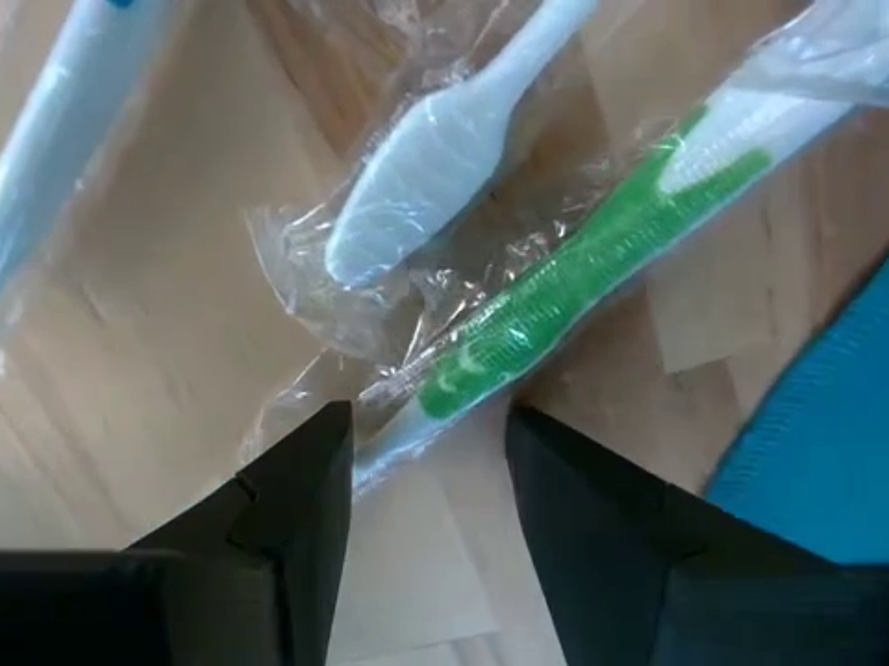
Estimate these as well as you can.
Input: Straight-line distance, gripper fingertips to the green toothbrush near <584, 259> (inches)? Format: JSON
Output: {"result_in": 1.7}
